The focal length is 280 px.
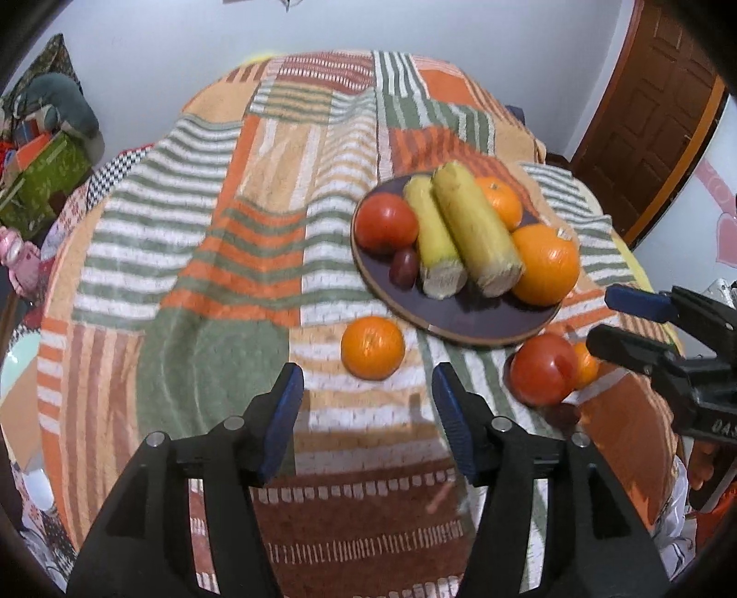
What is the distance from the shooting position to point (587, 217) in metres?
0.30

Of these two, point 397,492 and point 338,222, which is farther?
point 338,222

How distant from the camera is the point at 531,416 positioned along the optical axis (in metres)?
0.15

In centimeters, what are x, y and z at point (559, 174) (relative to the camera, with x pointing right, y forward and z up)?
(30.7, 35.0, 19.9)

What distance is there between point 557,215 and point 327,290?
0.29 meters

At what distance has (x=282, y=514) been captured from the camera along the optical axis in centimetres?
10.9

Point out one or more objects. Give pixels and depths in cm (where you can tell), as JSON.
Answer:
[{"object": "dark round plate", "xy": [465, 318], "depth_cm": 19.2}, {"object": "dark grape", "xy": [404, 273], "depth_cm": 19.2}, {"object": "red tomato", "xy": [385, 222], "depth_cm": 18.7}, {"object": "brown door", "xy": [645, 115]}, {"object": "large stickered orange", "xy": [546, 265], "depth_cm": 16.8}]

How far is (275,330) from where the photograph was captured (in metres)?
0.18

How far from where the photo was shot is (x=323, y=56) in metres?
0.41

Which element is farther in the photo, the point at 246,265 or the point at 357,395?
the point at 246,265

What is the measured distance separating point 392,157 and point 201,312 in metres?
0.26

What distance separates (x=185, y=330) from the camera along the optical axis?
5.97 inches

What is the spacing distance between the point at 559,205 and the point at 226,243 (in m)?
0.38

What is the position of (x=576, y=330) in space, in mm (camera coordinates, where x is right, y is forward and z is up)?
(177, 193, -28)

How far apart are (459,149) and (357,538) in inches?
17.39

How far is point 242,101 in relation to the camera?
0.31 metres

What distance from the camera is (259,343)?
0.17 m
